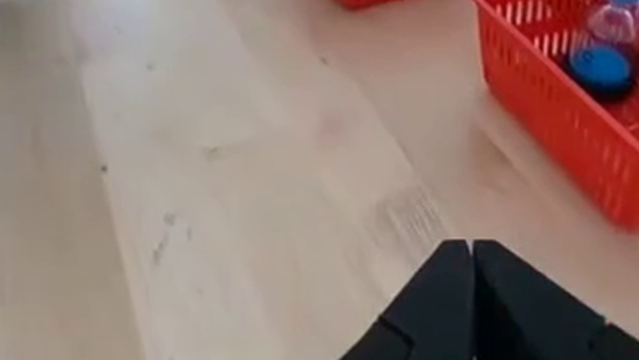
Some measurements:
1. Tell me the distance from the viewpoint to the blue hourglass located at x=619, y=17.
The depth is 32.7 cm.
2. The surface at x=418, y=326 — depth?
Roughly 7.3 cm.
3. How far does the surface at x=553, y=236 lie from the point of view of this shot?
The depth is 28.6 cm.
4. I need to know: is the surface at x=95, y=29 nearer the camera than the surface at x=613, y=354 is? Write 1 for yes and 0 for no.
0
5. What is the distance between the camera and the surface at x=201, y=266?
Estimated at 28.5 cm.
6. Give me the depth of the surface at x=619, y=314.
I'd say 25.5 cm.
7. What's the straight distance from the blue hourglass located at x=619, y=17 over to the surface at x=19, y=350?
That's roughly 31.7 cm.
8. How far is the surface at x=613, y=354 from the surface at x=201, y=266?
Best guess: 23.6 cm.
